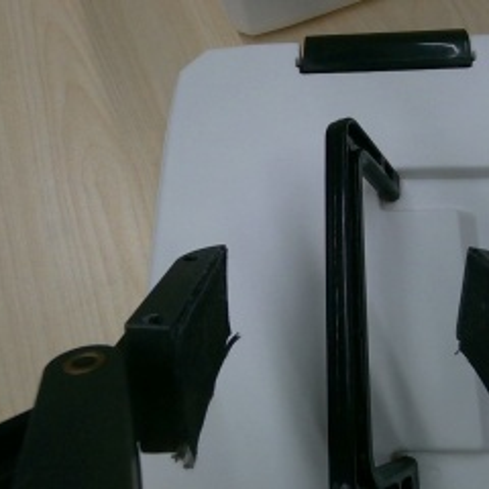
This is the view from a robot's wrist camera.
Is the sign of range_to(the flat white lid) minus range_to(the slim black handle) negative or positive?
Positive
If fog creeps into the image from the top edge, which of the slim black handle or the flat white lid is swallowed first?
The flat white lid
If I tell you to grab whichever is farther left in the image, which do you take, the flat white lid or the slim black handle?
The flat white lid
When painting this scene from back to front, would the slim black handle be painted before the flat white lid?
No
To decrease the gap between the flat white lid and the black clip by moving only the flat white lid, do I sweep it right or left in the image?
Right
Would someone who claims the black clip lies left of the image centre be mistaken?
Yes
